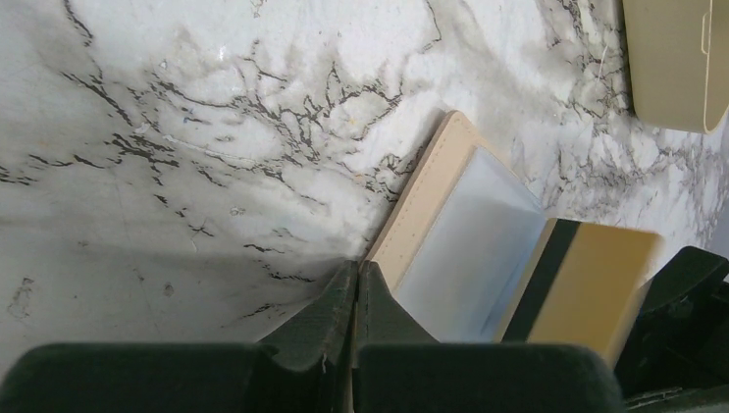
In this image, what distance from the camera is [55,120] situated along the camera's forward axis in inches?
3.49

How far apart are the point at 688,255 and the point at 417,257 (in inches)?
5.76

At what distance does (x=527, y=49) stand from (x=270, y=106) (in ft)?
0.418

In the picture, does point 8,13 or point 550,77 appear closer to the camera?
point 8,13

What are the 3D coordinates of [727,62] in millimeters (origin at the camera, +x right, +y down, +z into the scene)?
(252, -100, 284)

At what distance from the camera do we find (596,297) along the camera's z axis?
0.506 ft

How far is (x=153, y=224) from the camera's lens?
10.6 cm

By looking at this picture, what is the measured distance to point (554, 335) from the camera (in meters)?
0.162

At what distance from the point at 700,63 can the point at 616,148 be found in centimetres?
7.3

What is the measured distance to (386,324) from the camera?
3.44 inches

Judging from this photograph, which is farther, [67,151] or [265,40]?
[265,40]

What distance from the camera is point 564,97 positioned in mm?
220

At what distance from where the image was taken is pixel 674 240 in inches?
18.38

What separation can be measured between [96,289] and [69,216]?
0.019 metres

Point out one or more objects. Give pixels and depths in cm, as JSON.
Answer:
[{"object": "card holder", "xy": [454, 239], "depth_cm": 18.5}]

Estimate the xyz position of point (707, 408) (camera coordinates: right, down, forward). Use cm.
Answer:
(11.4, 6.7, 13.4)

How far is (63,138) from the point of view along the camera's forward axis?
0.090 metres

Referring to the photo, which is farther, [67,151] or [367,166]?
[367,166]
